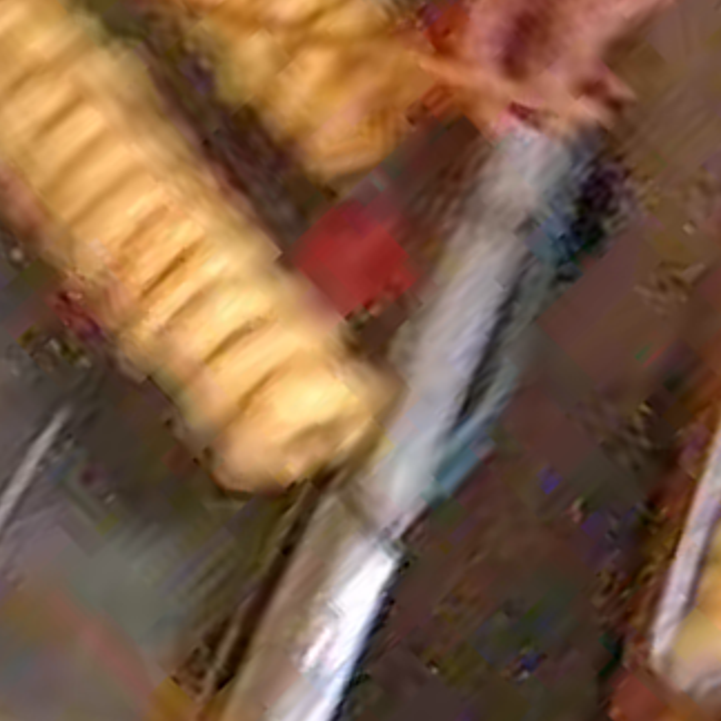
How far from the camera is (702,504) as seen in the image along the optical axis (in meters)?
0.810

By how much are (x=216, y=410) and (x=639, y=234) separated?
0.731 ft

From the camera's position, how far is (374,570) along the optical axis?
2.593 feet

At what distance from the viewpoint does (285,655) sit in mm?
786

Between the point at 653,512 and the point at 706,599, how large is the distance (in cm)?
4.6

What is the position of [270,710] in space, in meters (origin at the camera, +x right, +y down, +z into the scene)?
(-0.039, 0.153, 0.779)

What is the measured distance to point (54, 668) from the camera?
0.792 metres

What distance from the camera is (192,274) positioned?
0.845 metres

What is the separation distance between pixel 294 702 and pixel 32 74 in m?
0.335

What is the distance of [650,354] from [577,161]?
10.2cm

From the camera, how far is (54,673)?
792mm

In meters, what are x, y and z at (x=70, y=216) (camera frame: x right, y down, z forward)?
(-0.140, -0.070, 0.852)

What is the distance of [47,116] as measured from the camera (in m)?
0.867

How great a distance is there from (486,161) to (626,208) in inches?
2.93

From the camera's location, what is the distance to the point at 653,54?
0.883 meters

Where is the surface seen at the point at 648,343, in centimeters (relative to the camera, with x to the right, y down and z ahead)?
(13.9, -0.8, 83.1)

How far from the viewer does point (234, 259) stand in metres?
0.853

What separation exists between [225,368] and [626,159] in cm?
22.4
